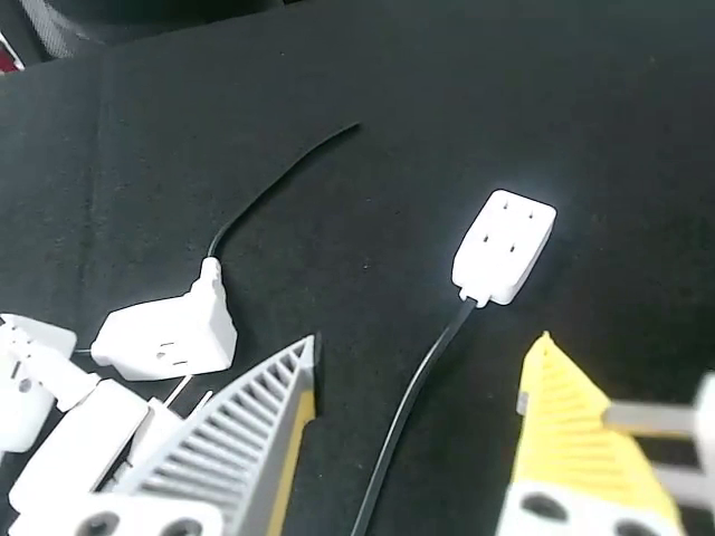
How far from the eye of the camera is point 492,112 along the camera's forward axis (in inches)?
13.08

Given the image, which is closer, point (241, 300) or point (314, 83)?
point (241, 300)

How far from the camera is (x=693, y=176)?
0.284 metres

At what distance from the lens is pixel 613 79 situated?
13.54 inches

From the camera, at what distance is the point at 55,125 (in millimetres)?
358

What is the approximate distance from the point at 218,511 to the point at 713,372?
0.735 ft

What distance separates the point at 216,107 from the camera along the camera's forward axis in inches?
14.04

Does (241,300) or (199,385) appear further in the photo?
(241,300)

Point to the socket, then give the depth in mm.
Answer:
(504, 246), 233 mm

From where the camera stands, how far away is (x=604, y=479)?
0.080 meters

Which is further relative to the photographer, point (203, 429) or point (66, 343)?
point (66, 343)

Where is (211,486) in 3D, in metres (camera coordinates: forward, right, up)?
(0.080, -0.021, -0.035)

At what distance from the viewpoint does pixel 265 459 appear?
0.086 meters

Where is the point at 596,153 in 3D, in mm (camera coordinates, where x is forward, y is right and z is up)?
(301, 148, 64)

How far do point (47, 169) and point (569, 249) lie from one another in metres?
0.318

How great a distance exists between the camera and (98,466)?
18.9cm

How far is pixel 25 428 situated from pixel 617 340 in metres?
0.247

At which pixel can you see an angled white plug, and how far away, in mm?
(169,334), 213 mm

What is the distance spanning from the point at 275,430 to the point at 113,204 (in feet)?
0.834
